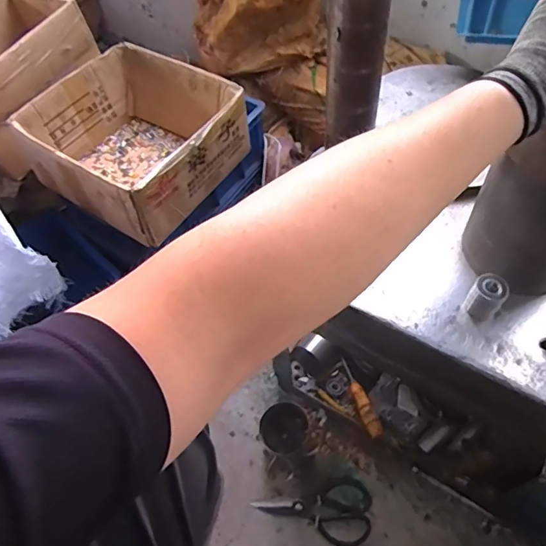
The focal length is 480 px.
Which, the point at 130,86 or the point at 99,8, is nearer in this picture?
the point at 130,86

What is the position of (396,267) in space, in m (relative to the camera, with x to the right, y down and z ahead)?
(0.156, -0.008, 0.602)

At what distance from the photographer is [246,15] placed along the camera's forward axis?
1.046 metres

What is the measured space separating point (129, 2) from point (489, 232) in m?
1.472

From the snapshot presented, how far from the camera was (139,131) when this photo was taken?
972 mm

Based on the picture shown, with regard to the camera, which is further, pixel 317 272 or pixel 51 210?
pixel 51 210

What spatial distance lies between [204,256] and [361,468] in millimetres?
770

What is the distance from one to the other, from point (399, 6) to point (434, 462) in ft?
3.218

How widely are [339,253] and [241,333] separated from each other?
0.220ft

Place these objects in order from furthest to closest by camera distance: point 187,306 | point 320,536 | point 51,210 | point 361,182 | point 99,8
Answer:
point 99,8 → point 51,210 → point 320,536 → point 361,182 → point 187,306

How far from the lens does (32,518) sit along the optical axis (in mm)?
201

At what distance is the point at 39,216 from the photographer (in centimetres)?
106.8

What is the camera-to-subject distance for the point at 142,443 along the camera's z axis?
0.759 ft

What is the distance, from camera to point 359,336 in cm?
62.6

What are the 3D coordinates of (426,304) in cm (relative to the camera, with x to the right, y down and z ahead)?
(18.7, 3.7, 58.2)

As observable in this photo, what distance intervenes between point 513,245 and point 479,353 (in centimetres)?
12.6

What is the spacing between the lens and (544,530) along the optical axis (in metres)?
0.792

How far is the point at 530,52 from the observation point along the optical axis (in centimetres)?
31.7

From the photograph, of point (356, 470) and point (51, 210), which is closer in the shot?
point (356, 470)

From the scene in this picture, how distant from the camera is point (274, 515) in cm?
86.8

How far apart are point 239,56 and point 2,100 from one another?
0.536 meters

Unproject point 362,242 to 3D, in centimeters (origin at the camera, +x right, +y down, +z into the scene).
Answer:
(5.0, -1.8, 26.7)

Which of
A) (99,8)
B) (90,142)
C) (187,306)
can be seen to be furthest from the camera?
(99,8)
